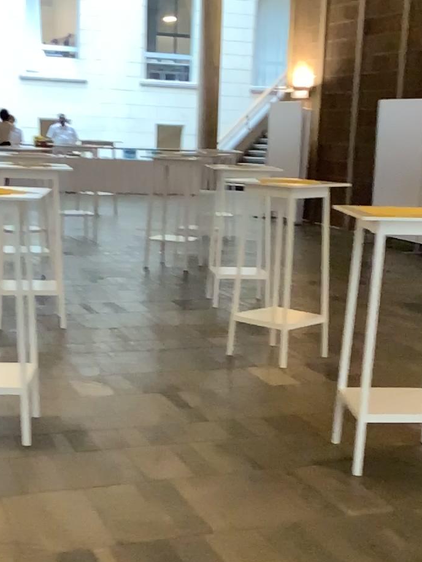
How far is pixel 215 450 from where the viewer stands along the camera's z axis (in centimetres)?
460

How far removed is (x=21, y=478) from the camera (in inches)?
165

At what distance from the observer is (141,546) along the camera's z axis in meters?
3.53

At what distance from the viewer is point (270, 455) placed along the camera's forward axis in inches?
180
